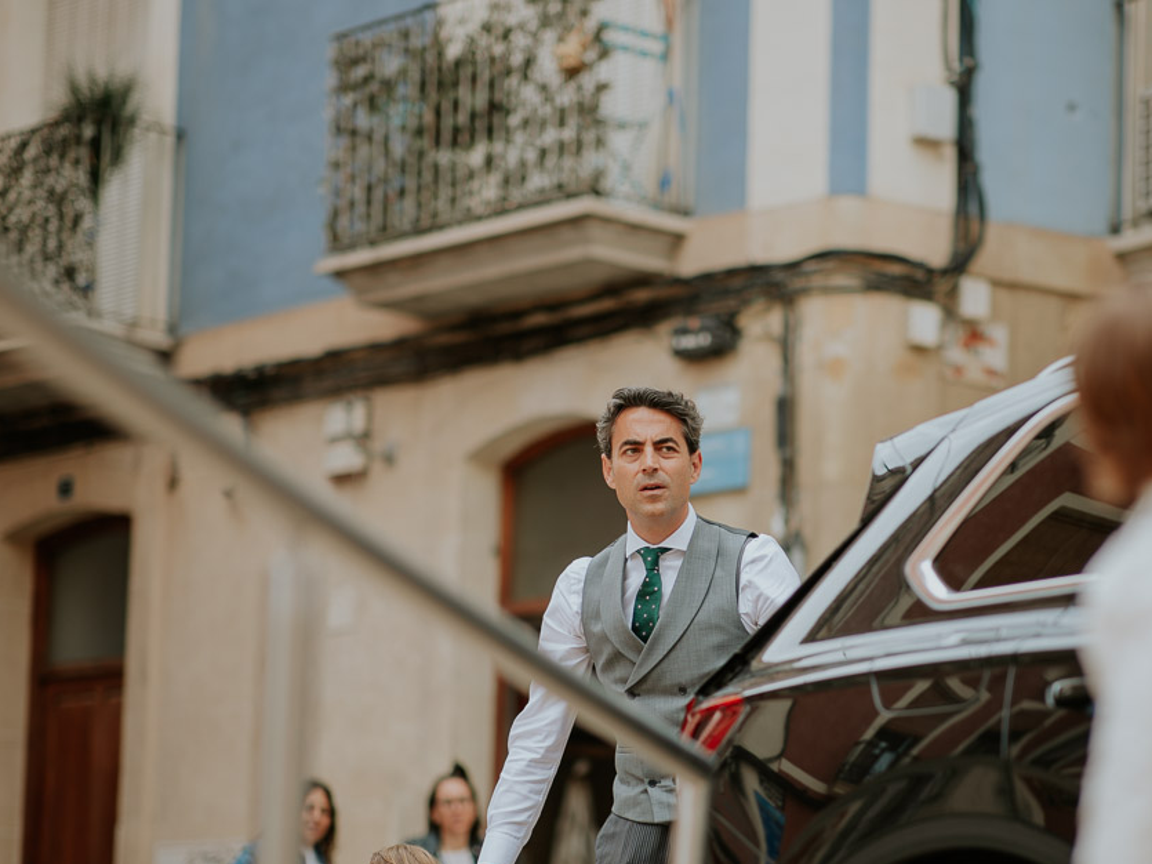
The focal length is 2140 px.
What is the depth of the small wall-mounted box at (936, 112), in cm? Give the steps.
Opposite edges: (933, 82), (933, 143)
True size ≈ 32.1 cm
Size in pixels = 143 − 82 = 61 px
Distance from the camera = focal length × true size ÷ size in pixels = 2140 × 32.1 ÷ 61 = 1126.1 cm
